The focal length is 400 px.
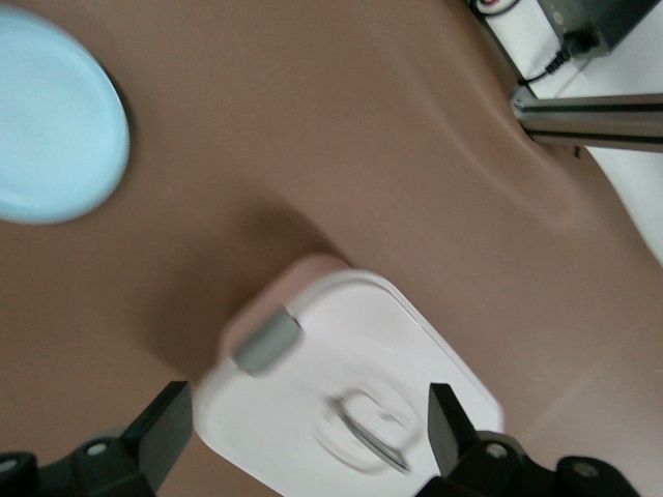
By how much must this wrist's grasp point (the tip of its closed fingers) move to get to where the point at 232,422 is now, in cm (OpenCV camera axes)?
(-8.6, 9.8, 21.1)

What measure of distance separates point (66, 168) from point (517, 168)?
54.2 cm

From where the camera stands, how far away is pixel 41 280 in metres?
0.437

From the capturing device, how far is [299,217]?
49.1 centimetres

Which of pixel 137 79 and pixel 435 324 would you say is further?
pixel 435 324

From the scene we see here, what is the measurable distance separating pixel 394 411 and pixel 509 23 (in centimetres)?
46.8

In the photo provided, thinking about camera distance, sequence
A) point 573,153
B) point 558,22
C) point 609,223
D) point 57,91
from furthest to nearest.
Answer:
point 609,223 > point 573,153 > point 558,22 > point 57,91

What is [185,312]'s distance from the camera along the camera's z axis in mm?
491

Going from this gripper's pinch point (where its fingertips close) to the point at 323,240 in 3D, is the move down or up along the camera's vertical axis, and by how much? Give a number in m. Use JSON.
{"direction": "up", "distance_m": 0.078}

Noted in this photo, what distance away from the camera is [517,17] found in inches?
18.68

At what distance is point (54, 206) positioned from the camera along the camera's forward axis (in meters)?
0.408

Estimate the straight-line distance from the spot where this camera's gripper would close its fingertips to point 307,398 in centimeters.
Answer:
23.8

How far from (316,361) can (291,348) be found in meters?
0.031

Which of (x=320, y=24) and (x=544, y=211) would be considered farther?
(x=544, y=211)

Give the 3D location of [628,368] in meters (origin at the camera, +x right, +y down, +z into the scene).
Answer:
(0.546, 0.214, 0.740)

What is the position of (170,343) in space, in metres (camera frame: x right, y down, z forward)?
(-0.205, 0.112, 0.498)

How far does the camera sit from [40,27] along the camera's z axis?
363 millimetres

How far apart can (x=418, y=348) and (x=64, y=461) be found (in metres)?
0.336

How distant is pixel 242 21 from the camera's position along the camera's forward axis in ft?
1.343

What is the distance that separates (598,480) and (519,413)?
0.702 meters

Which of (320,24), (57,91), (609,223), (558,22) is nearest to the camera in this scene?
(57,91)

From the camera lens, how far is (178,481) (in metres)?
0.566

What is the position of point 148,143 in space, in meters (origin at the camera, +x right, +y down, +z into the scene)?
(-0.197, -0.116, 0.423)

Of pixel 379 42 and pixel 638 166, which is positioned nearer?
pixel 379 42

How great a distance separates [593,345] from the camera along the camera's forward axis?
695mm

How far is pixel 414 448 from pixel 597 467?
39.2cm

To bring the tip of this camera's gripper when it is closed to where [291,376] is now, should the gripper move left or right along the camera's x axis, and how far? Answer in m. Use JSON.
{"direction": "left", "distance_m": 0.030}
